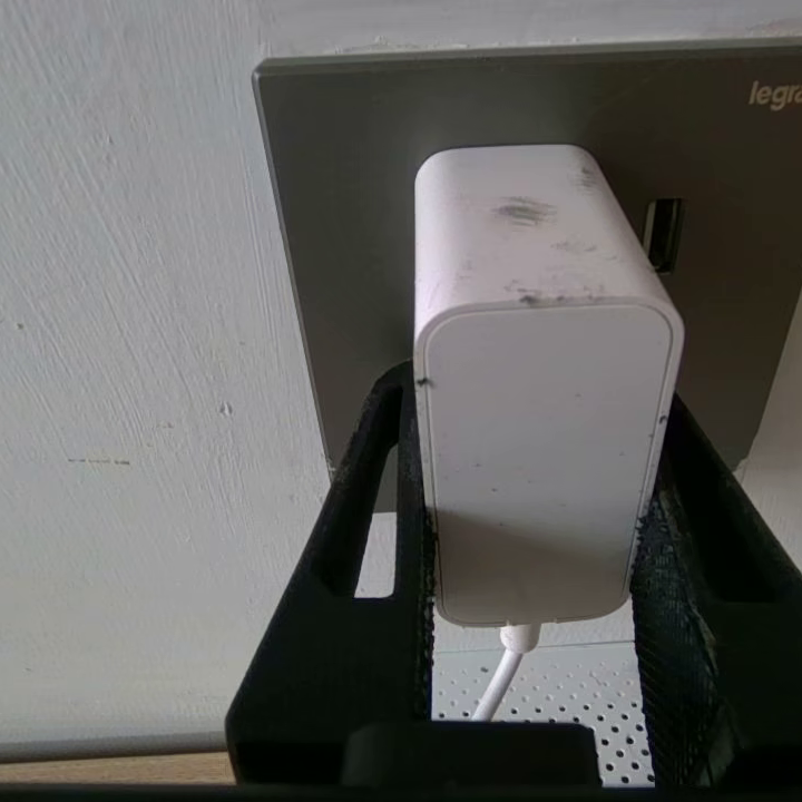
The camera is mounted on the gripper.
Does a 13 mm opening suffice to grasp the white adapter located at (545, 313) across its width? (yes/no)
no
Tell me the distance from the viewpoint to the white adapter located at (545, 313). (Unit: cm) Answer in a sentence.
From the viewpoint of this photo, the white adapter located at (545, 313) is 8.1 cm away.
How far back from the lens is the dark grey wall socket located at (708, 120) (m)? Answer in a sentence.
The distance between the lens and the dark grey wall socket located at (708, 120) is 0.110 m.
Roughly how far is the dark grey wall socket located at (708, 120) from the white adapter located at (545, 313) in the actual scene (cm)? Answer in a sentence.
The vector from the dark grey wall socket located at (708, 120) to the white adapter located at (545, 313) has a length of 5.3 cm.
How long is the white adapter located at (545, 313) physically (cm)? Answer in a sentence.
Based on the photo, the length of the white adapter located at (545, 313) is estimated at 7.3 cm.
